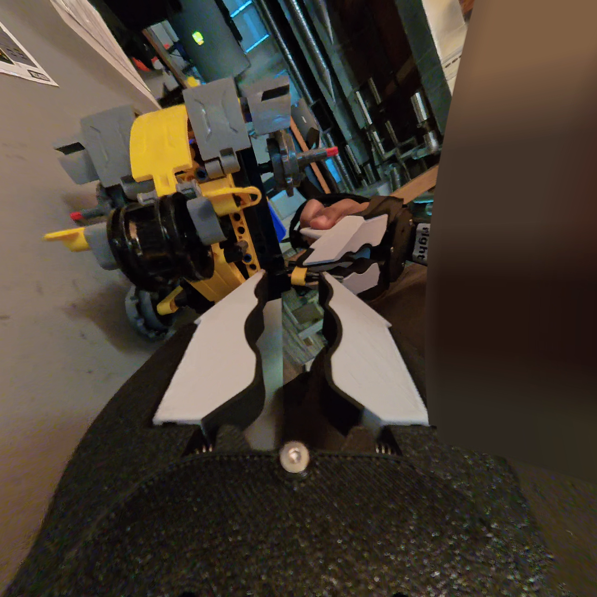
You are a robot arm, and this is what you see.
Say whether the surface at (345, 61) sits closer to the lens than the surface at (152, 80) does. No
I want to know how far the surface at (572, 555) is from the camera. Use metres. Leave out the unit. 0.14
I'd like the distance from the camera to the surface at (363, 137). Use metres. Leave out the unit. 4.74
Using depth, how far is the surface at (208, 472) from the surface at (301, 345)? Use metres. Leave out the unit. 4.19
What's the camera depth reading for the surface at (208, 472)? Use metres. Leave out the unit. 0.05
